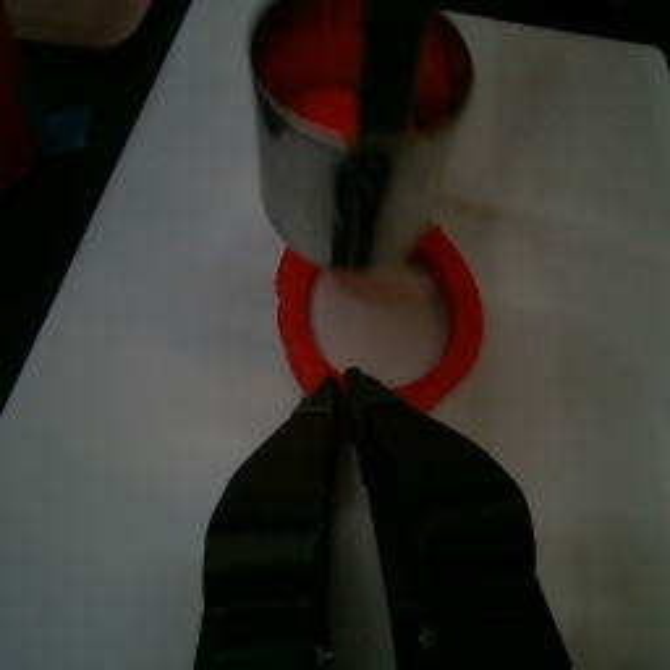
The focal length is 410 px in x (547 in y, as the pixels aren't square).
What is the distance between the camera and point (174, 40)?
19.8 cm

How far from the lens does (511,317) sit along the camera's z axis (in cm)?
15.0

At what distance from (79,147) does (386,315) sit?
0.469ft

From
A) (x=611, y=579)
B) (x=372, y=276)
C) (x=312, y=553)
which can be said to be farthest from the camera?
(x=372, y=276)

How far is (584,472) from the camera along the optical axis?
5.15 inches

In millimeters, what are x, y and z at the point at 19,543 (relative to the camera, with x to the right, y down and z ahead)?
(-95, 47, 122)

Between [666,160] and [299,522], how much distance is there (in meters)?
0.20

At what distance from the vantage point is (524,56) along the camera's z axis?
0.646 ft

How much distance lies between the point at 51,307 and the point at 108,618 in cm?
8.6

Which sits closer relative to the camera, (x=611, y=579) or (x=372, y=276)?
(x=611, y=579)

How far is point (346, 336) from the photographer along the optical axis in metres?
0.15

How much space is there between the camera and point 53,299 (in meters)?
0.15

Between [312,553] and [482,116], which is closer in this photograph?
[312,553]

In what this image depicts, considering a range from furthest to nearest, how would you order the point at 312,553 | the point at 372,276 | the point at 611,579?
the point at 372,276
the point at 611,579
the point at 312,553

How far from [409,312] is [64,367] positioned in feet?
0.40

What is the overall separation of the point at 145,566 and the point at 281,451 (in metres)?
0.06

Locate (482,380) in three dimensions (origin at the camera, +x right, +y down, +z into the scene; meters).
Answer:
(0.051, 0.012, 0.141)

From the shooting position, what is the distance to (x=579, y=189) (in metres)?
0.17

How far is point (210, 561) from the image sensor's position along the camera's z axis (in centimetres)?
7.0

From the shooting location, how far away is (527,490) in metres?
0.13

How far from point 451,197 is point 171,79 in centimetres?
13.4

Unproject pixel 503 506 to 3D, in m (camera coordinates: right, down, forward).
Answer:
(0.030, 0.023, 0.073)

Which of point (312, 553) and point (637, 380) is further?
point (637, 380)
